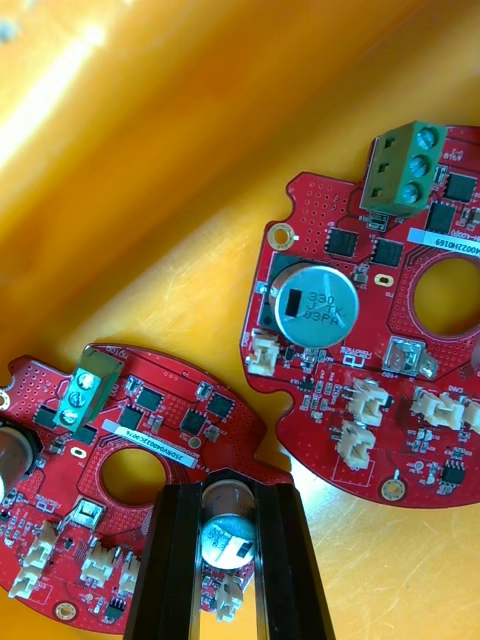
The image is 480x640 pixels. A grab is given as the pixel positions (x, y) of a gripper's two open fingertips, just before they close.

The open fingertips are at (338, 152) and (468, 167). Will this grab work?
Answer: Yes

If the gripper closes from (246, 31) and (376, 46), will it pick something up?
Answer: No

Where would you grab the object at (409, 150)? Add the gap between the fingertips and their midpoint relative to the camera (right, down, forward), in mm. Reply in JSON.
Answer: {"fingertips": [[337, 148], [467, 192]], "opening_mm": 29, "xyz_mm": [37, -30, 83]}

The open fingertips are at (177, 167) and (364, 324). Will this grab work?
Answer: No

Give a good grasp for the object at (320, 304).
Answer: [[237, 395], [394, 184]]

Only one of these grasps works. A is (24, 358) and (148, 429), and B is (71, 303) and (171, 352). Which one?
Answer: A

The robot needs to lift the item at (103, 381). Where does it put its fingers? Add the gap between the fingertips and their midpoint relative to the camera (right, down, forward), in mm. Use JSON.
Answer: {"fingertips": [[32, 375], [143, 420]], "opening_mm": 32, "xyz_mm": [-38, 24, 106]}

